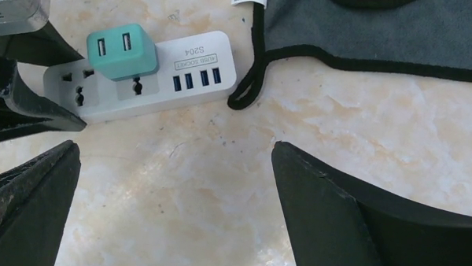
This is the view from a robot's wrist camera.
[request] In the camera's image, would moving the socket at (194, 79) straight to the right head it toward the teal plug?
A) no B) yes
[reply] A
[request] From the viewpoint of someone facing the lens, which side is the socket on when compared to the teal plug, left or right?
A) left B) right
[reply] A
